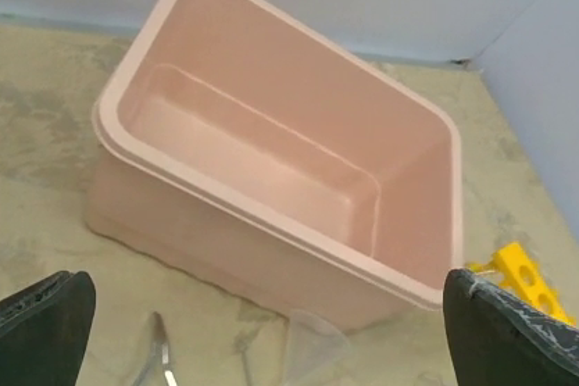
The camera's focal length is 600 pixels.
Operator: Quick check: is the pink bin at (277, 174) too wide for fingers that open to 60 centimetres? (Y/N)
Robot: N
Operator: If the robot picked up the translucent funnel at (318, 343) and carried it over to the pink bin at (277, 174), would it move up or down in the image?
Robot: up
